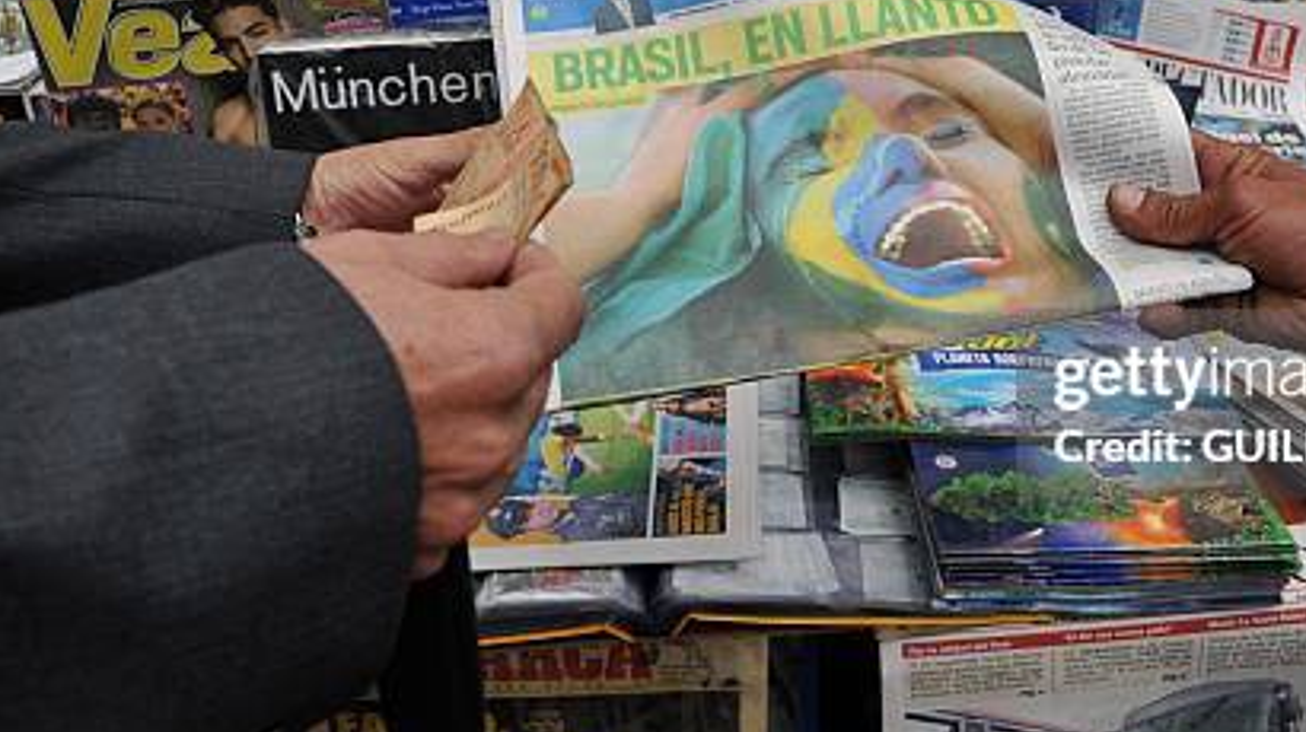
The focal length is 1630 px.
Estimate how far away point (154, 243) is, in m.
0.589
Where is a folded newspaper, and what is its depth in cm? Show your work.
Location: (813, 138)
Edge pixels: (501, 42), (1247, 278)
Size in pixels = sqrt((1247 - 501)^2 + (278 - 42)^2) = 782 px
Physical size: about 28.7 cm
Distance from the camera = focal length * physical size / size in pixels = 1630 * 28.7 / 782 = 59.8 cm
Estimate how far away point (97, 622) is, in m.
0.376
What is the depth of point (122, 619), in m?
0.378
